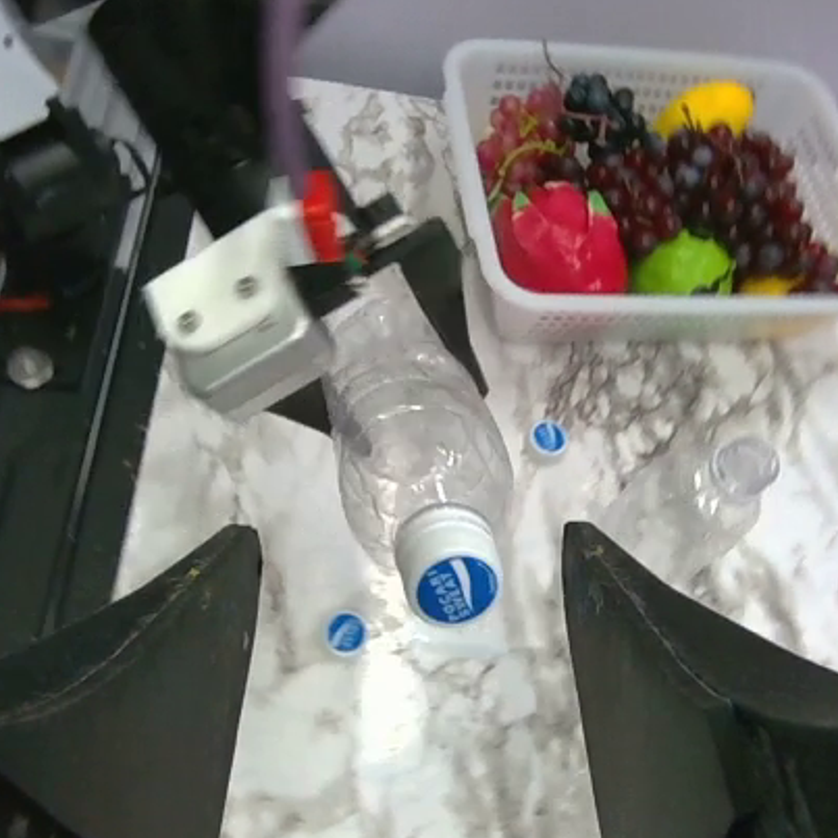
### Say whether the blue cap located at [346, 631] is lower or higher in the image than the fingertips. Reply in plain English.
In the image, the blue cap located at [346, 631] appears lower than the fingertips.

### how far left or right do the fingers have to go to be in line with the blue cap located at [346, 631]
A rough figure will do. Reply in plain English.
2 inches left, approximately.

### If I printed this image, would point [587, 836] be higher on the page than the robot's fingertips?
No.

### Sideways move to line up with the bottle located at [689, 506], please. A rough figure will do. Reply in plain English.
5 inches right.

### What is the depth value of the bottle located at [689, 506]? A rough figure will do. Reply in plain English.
Estimated at 17 inches.

